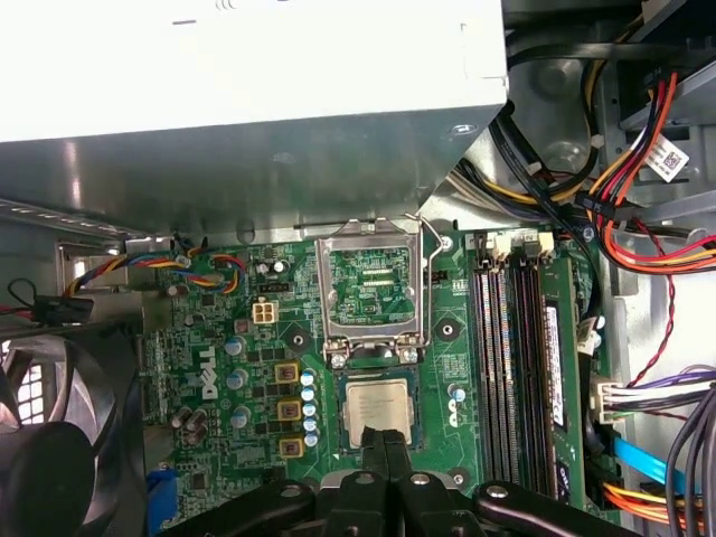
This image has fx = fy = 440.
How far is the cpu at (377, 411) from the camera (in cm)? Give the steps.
Actual size ≈ 3.3 cm
Opposite edges: (343, 415), (411, 409)
Size in the image = sqrt((411 - 343)^2 + (415 - 409)^2) = 68 px
Depth = focal length * actual size / size in the image = 440 * 3.3 / 68 = 21.4 cm
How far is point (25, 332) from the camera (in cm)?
12.8
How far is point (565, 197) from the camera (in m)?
0.21
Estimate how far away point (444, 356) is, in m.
0.22
